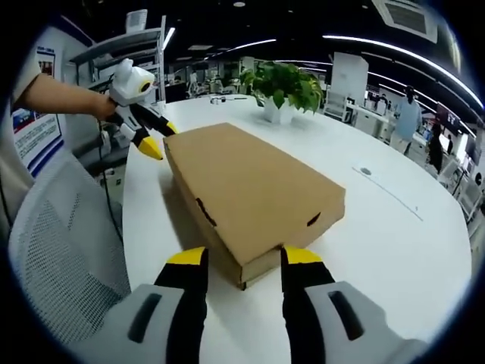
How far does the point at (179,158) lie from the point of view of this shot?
8.1 in.

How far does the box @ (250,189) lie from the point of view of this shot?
6.1 in.

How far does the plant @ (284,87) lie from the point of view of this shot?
21.7 in.

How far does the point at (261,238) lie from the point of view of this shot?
4.5 in.

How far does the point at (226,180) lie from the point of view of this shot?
6.5 in.

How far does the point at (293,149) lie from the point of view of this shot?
18.6 in.

